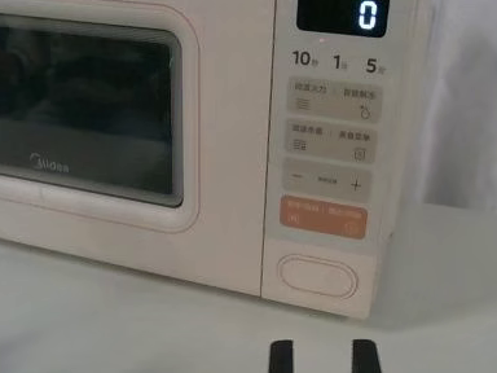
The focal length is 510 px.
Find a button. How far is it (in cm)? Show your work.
Location: (319, 275)
Opposite edges: (277, 269), (358, 283)
Apparent size = sqrt((358 - 277)^2 + (283 - 269)^2) = 82 px
Actual size: about 5.8 cm
Depth = focal length * actual size / apparent size = 510 * 5.8 / 82 = 36.1 cm
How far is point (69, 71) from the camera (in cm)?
35.7
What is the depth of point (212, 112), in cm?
33.6
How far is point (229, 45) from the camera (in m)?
0.316
